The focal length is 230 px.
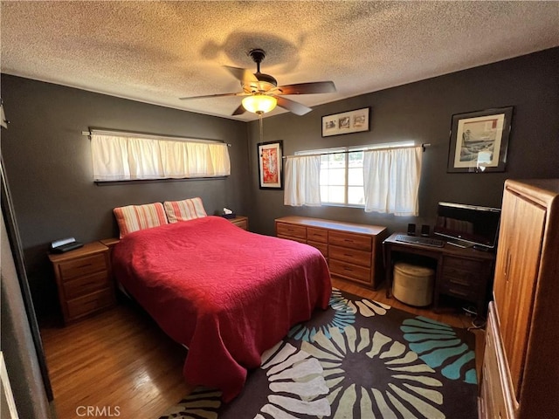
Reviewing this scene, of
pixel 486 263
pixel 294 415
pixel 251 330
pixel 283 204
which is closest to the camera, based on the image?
pixel 294 415

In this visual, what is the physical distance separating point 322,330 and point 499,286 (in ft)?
4.71

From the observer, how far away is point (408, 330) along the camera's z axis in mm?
2090

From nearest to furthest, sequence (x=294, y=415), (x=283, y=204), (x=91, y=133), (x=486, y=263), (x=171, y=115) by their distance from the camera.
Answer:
(x=294, y=415)
(x=486, y=263)
(x=91, y=133)
(x=171, y=115)
(x=283, y=204)

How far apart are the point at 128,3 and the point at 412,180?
2931mm

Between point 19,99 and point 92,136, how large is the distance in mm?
591

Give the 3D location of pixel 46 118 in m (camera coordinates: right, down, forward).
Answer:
(-2.41, -0.95, 2.34)

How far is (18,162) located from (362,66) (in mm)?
3485

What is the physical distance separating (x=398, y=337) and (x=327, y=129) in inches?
107

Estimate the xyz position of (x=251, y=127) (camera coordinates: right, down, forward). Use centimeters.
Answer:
(-55, -159, 434)

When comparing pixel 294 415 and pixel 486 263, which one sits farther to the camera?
pixel 486 263

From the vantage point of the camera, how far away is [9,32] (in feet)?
4.96

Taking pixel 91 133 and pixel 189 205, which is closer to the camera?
pixel 91 133

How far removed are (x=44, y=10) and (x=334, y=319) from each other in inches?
124

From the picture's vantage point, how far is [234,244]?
2613mm

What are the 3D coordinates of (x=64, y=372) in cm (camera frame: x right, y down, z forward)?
(-164, 124, 172)

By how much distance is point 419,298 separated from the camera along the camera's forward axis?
7.85ft

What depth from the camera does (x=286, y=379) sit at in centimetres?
162

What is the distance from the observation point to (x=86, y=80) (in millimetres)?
2340

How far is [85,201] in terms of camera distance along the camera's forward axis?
8.65ft

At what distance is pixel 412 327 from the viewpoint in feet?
6.96

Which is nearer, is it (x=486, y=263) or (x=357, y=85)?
(x=486, y=263)

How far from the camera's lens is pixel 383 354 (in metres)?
1.83
